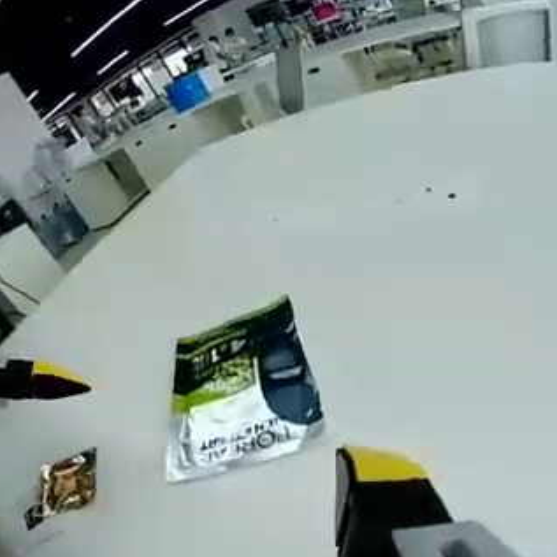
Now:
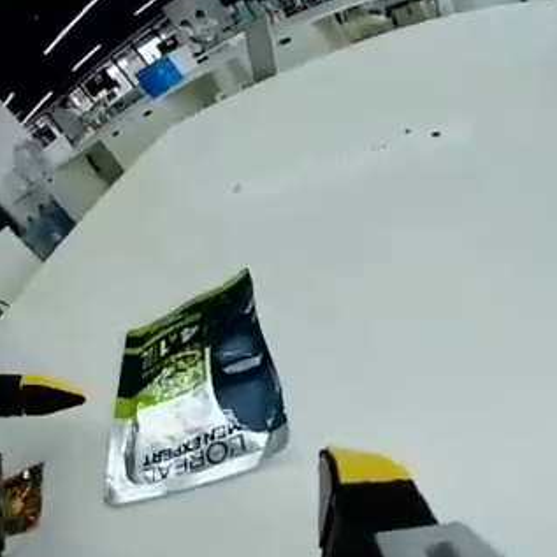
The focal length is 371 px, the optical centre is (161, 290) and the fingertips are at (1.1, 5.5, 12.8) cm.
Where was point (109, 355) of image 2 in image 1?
[162, 359]
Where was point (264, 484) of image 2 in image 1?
[304, 463]
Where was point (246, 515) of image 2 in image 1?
[288, 494]
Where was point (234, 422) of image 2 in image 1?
[280, 417]
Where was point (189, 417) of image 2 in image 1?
[241, 412]
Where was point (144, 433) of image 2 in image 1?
[200, 423]
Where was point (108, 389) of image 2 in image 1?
[163, 386]
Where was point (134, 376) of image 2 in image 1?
[187, 377]
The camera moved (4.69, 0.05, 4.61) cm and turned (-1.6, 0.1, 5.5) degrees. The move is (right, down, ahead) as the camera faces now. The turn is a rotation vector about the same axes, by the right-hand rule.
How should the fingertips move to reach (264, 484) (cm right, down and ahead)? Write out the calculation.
Same point in image 1: (304, 463)
Lens distortion: too large to triangulate
Depth ≈ 14.6 cm
Right of the camera ≈ 4.6 cm
Down from the camera ≈ 8.7 cm
Offset = (right, down, depth) - fingertips = (4.6, 8.7, 14.6) - (1.1, 5.5, 12.8) = (3.5, 3.2, 1.8) cm
Between the fingers? no
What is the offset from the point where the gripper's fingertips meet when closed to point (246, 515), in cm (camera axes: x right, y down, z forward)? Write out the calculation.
Same point in image 1: (288, 494)
Lens distortion: too large to triangulate
Depth ≈ 13.9 cm
Right of the camera ≈ 3.8 cm
Down from the camera ≈ 10.0 cm
Offset = (right, down, depth) - fingertips = (3.8, 10.0, 13.9) - (1.1, 5.5, 12.8) = (2.7, 4.5, 1.1) cm
Between the fingers? no
